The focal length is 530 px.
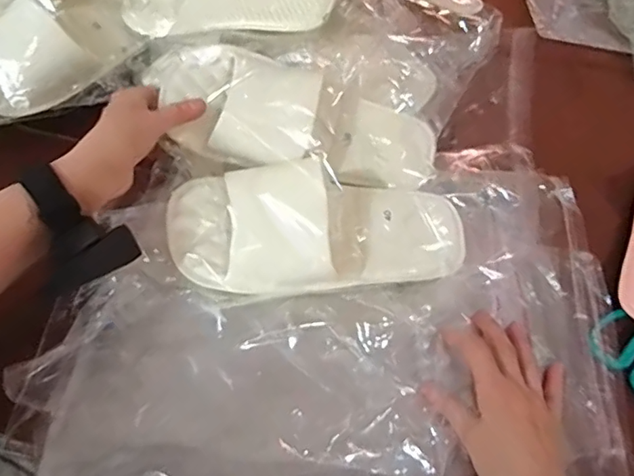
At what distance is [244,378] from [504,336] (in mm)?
220

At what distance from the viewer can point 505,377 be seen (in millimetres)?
401

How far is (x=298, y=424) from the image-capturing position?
382mm

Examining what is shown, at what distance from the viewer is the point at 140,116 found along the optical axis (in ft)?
1.498

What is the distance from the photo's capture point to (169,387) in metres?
0.408

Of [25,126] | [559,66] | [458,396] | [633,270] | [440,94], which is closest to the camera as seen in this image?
[458,396]

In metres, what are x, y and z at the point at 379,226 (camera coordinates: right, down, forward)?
(0.059, -0.011, 0.498)

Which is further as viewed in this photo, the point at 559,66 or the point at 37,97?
the point at 559,66

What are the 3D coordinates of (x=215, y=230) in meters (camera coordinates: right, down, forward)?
(-0.091, -0.007, 0.477)

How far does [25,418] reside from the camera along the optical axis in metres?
0.398

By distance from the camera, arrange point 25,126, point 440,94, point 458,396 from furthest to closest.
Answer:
point 440,94
point 25,126
point 458,396

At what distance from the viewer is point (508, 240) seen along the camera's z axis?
515 millimetres

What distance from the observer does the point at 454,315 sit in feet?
1.522

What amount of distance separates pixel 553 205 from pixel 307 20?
1.010 feet

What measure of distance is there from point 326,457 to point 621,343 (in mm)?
281

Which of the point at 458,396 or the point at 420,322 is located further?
the point at 420,322

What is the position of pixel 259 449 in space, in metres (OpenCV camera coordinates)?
(-0.041, 0.148, 0.371)

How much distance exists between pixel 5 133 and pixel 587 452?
0.610 m

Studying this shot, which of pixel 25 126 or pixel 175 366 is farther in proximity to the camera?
pixel 25 126

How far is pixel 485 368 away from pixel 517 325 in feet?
0.247

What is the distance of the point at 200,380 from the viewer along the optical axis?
411 millimetres

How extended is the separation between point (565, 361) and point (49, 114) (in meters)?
0.561

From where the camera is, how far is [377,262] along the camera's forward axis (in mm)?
491
